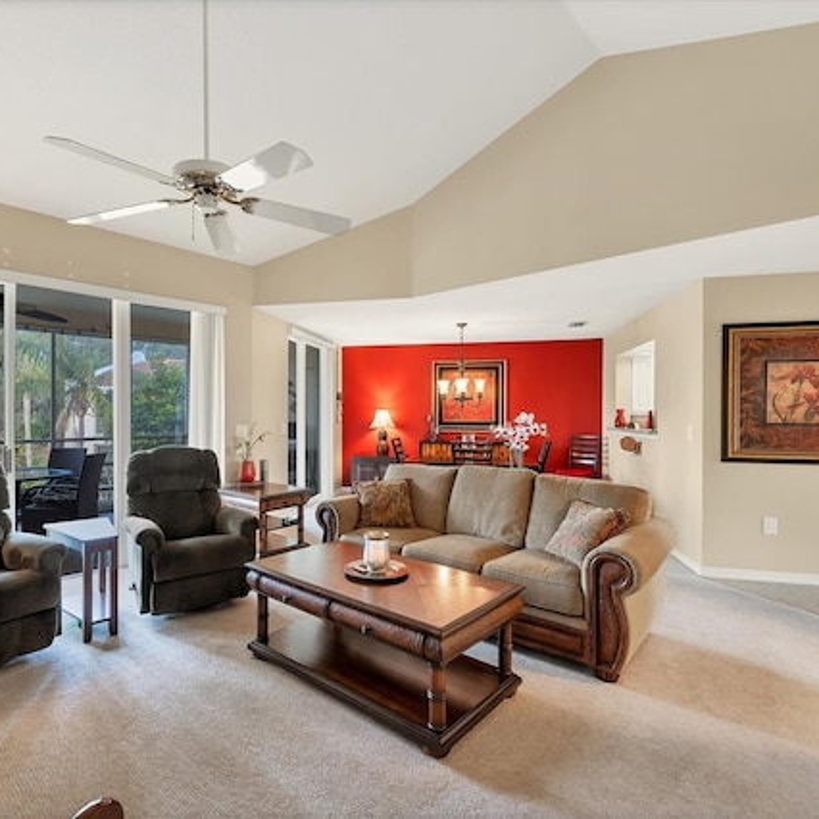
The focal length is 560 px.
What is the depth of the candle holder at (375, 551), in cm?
288.3
